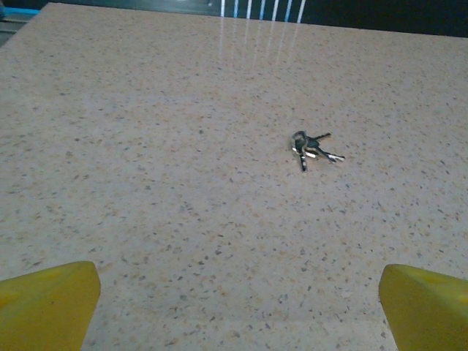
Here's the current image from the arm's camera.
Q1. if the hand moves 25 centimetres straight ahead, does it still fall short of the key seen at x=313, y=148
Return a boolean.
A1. False

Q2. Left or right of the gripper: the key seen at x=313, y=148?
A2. Right

